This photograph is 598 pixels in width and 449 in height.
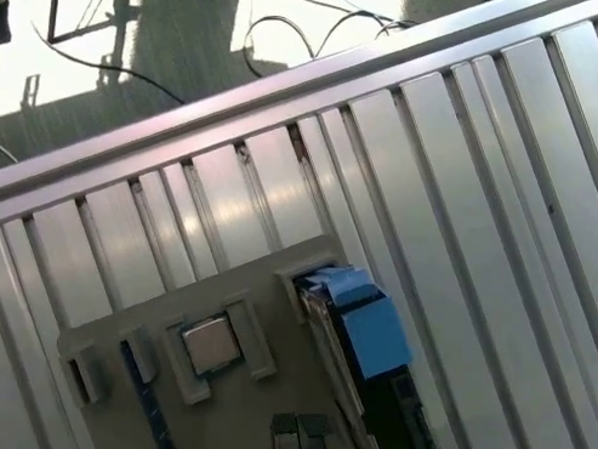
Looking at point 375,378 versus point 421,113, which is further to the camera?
point 421,113

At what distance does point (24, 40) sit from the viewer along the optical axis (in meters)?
1.168

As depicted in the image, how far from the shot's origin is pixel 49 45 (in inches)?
46.21

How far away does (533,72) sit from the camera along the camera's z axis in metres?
0.370

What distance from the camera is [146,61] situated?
3.910 feet

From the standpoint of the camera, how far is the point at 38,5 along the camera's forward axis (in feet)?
3.858

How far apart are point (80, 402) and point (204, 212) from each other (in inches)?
5.92

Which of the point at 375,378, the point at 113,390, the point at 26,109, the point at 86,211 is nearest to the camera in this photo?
the point at 375,378

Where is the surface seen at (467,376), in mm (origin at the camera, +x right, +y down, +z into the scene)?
(120, 109, 347)

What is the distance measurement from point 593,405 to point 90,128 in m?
1.154

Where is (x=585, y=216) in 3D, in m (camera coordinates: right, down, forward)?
(0.209, -0.005, 0.364)

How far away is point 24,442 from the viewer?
31.6 cm

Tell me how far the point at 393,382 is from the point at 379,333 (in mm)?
21

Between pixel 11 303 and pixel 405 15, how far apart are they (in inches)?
47.53

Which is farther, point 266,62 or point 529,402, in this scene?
point 266,62

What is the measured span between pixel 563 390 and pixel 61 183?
0.390 m

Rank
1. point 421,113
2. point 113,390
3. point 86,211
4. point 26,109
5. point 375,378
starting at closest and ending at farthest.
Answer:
point 375,378 < point 113,390 < point 86,211 < point 421,113 < point 26,109

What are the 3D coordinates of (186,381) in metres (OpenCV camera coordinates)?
(-0.075, 0.105, 0.311)

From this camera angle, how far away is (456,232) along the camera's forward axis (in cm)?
35.5

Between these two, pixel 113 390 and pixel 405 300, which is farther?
pixel 405 300

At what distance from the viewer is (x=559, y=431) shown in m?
0.349

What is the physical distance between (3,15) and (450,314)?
1.314m

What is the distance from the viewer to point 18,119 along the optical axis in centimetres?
115.5
